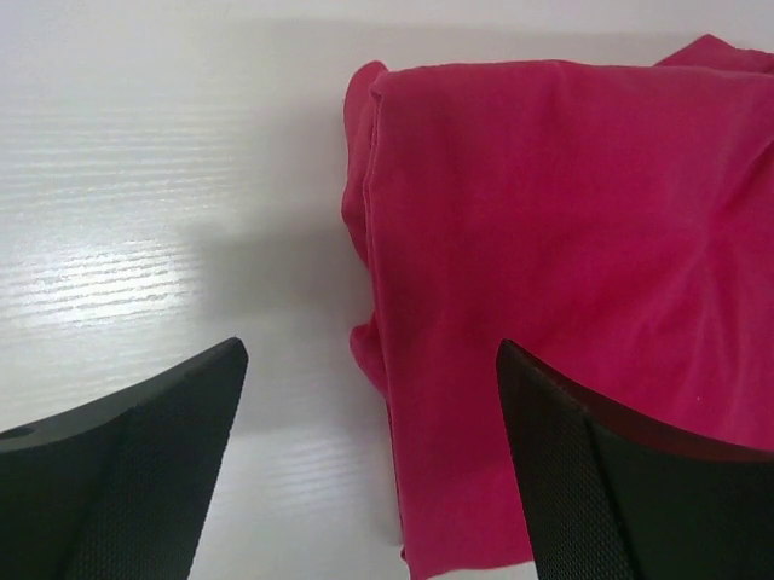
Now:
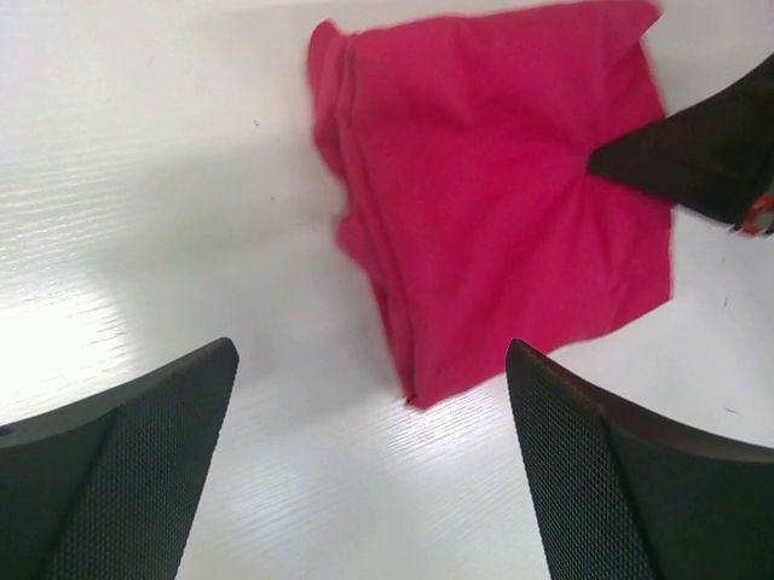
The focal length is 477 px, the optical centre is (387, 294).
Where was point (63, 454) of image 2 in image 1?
on the gripper
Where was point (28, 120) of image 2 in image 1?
[68, 64]
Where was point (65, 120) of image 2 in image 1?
[111, 69]
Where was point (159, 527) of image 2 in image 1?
on the gripper
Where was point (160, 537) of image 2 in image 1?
on the gripper
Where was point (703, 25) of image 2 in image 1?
out of view
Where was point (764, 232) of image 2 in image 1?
out of view
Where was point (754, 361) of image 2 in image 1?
out of view
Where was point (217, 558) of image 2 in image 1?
out of view
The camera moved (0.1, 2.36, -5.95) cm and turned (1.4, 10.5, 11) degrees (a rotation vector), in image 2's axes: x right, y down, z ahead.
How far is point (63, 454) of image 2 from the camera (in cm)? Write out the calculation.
In image 1: it moves with the camera, so can't triangulate
Depth ≈ 7.0 cm
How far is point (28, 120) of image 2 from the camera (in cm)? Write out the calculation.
In image 1: (68, 64)
Lens distortion: small
With the camera's turn undone = (68, 64) rotated by (-1.4, -10.5, -11) degrees = (-119, 125)
Disparity in x = -119 - 28 = -147 px
Pixels from centre = -119 - 387 = -506 px
Depth = (focal length × move right - pixels from centre × move ahead) / disparity = (477 × 0.1 - (-506) × (-5.95)) / (-147) = (47.7 - 3010.7) / (-147) = -2963 / (-147) = 20.2 cm
